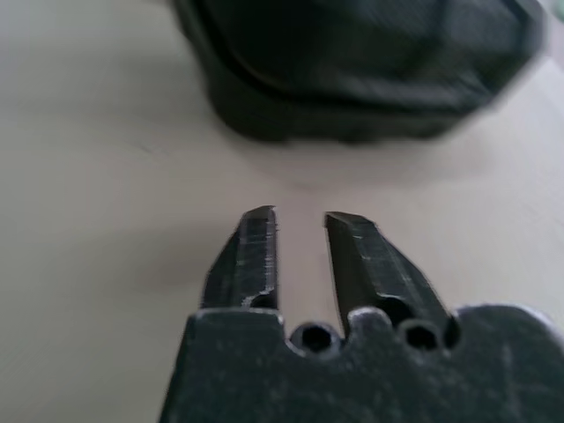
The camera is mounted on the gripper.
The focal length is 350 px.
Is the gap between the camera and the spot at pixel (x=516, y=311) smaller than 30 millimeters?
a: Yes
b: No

b

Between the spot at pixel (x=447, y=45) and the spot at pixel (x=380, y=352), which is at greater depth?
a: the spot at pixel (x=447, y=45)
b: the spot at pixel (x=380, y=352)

a

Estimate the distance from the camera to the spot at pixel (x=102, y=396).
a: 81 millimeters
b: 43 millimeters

a

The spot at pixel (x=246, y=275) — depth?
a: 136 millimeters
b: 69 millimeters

b

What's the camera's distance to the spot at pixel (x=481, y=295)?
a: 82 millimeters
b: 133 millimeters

b

